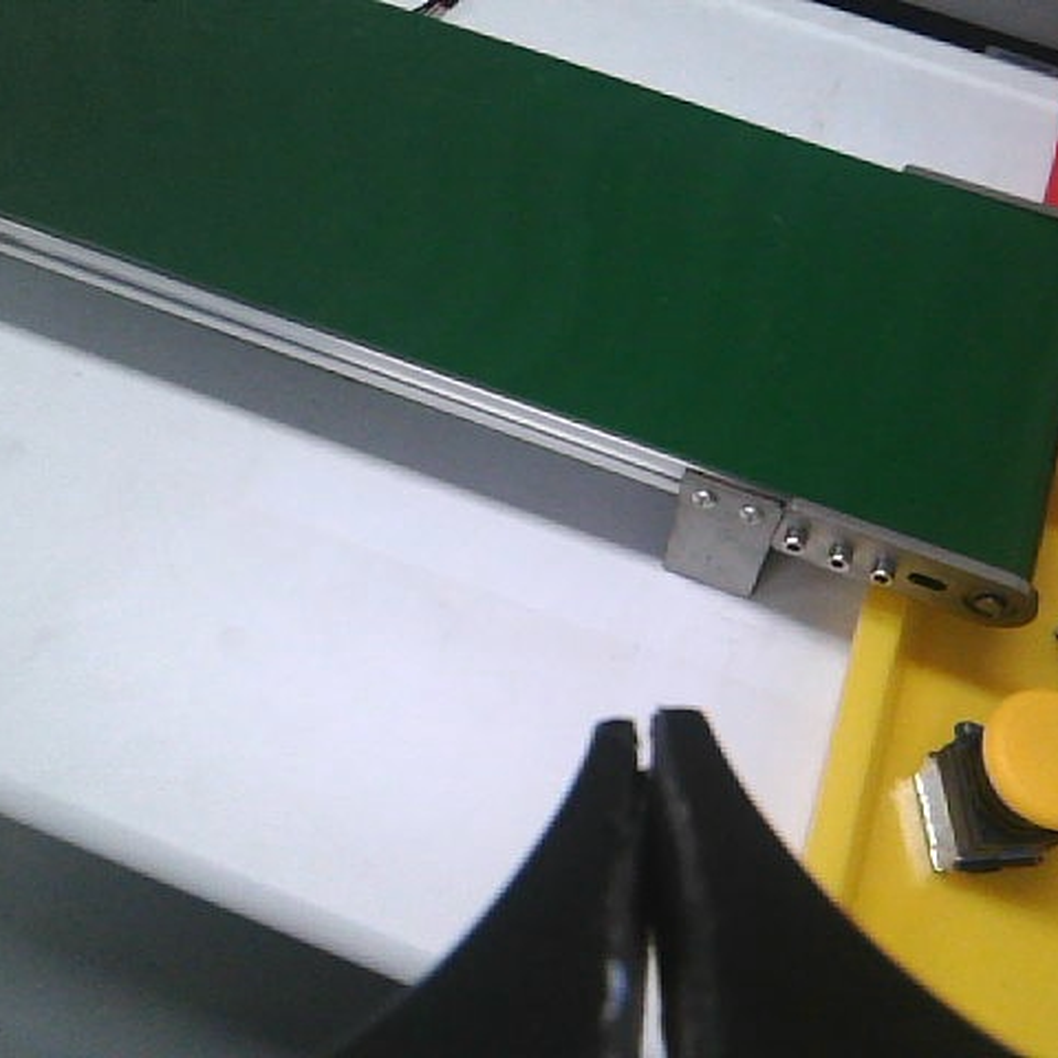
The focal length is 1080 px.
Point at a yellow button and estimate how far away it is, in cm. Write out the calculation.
Position in the image: (1054, 761)
Edges: (1053, 693), (1053, 827)
Size in the image = 827 − 693 = 134 px
Actual size ≈ 3.5 cm
Distance = focal length × actual size / size in the image = 1080 × 3.5 / 134 = 28.2 cm
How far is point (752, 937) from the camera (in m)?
0.07
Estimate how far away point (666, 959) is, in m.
0.10
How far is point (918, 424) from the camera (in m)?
0.35
